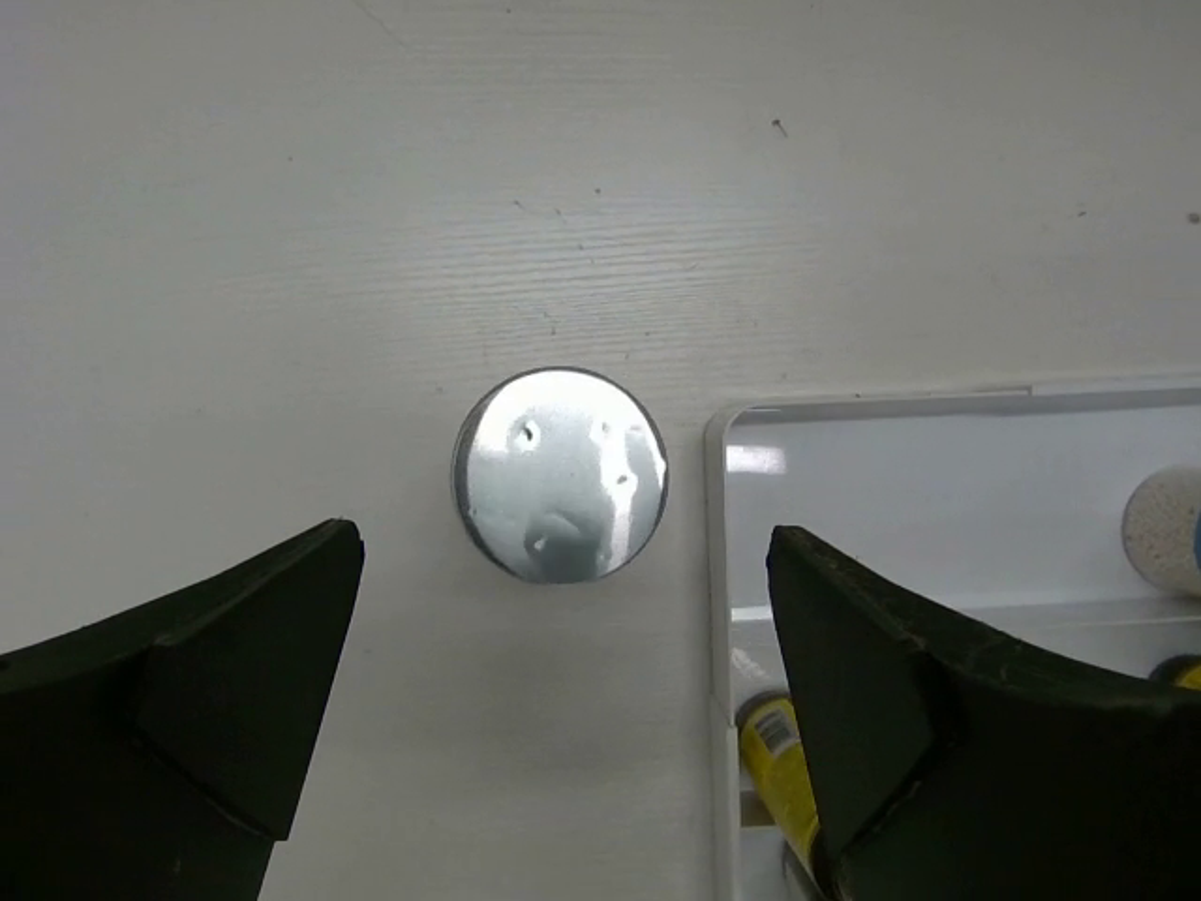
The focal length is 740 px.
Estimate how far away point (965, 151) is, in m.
0.34
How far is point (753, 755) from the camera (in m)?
0.31
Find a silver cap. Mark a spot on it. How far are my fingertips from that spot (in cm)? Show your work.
Where the fingertips would meet: at (559, 540), depth: about 14.9 cm
Silver cap: at (560, 458), depth: about 18.9 cm
Forward = object depth - fingertip depth = 18.9 - 14.9 = 4.0 cm
Right of the fingertips: about -0.1 cm
Down from the fingertips: about -1.6 cm
Distance = sqrt(forward^2 + right^2 + down^2) = sqrt(4.0^2 + (-0.1)^2 + (-1.6)^2) = 4.3 cm
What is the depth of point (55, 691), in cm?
6.7
